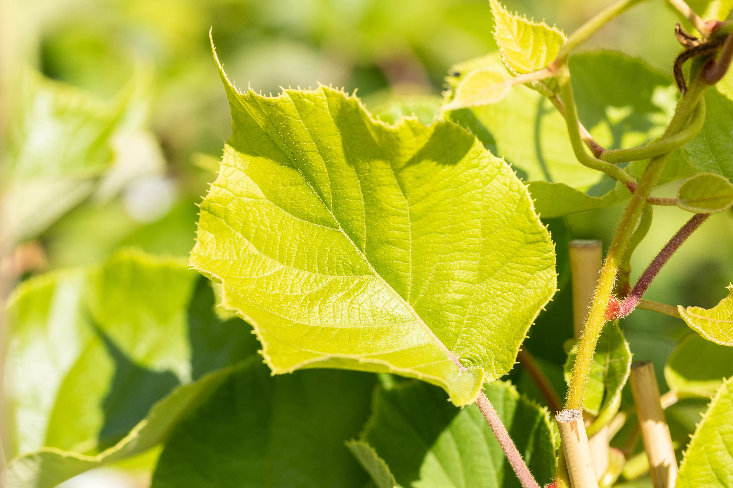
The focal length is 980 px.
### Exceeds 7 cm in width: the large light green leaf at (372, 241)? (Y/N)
Y

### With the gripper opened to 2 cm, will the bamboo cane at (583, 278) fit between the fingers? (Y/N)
Y

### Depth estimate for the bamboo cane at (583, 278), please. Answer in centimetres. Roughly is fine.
approximately 33 cm

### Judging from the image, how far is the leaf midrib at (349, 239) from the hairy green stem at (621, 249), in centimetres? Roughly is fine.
approximately 8 cm

